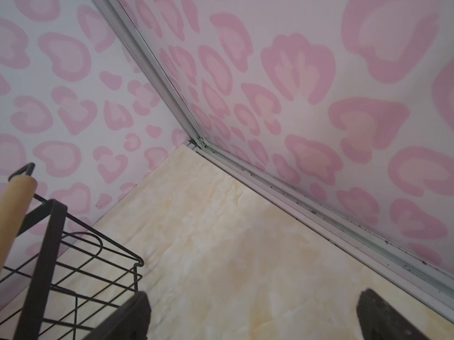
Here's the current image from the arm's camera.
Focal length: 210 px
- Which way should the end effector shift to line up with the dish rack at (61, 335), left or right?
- Looks like left.
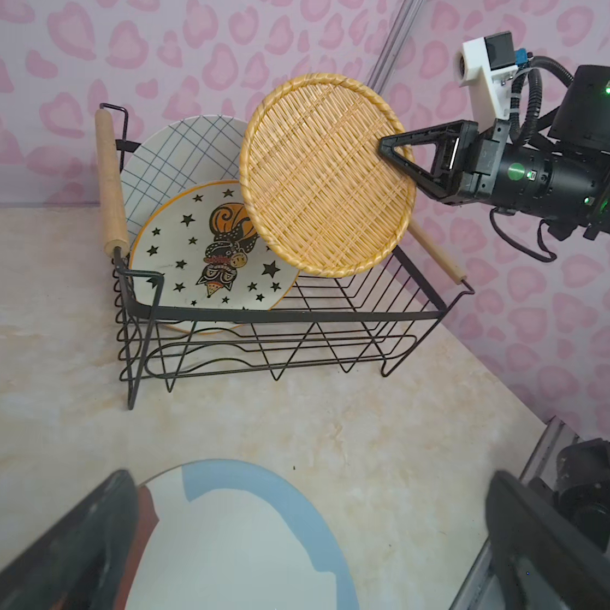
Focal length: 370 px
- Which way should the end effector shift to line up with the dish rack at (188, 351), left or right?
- Looks like left.
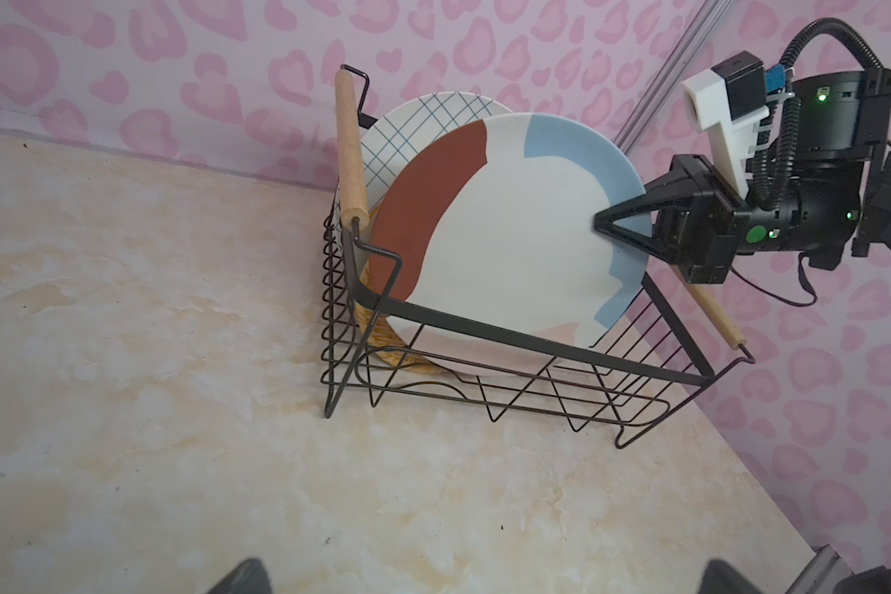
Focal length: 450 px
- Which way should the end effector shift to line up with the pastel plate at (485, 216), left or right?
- Looks like right.
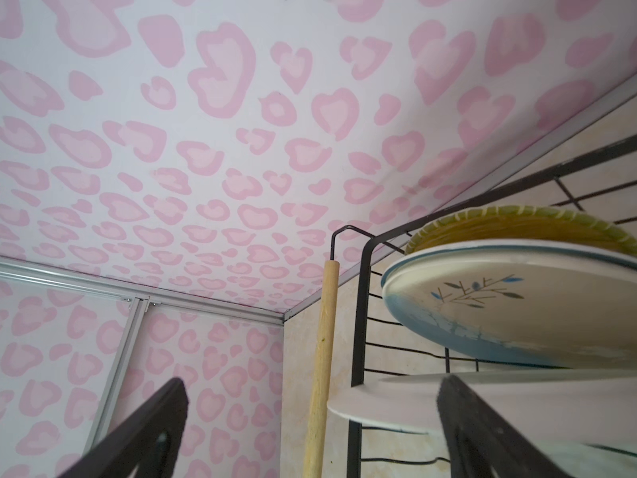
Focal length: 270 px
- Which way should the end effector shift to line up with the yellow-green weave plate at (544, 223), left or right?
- Looks like right.
